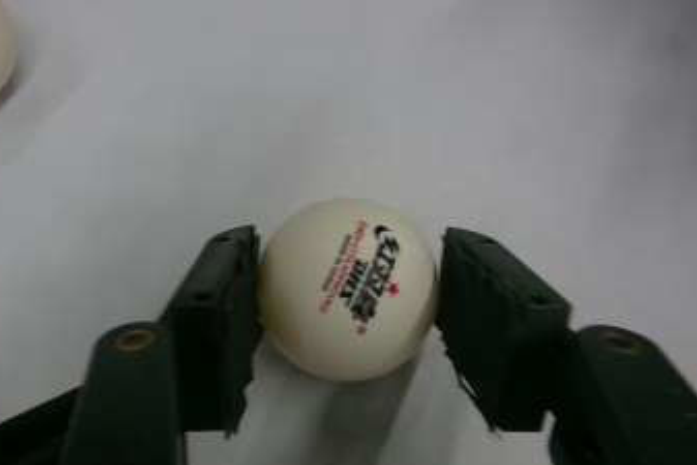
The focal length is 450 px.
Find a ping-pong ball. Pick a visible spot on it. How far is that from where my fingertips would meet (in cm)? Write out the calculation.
Where the fingertips would meet: pixel (346, 278), depth ≈ 11.4 cm
Ping-pong ball: pixel (348, 286), depth ≈ 7.8 cm
Ahead = object depth - fingertip depth = 7.8 - 11.4 = -3.6 cm
Right of the fingertips ≈ -0.3 cm
Down from the fingertips ≈ -0.1 cm
Total distance = √(ahead² + right² + down²) = √((-3.6)² + (-0.3)² + (-0.1)²) = 3.6 cm
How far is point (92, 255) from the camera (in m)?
0.122
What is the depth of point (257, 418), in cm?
10.9
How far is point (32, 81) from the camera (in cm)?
14.2
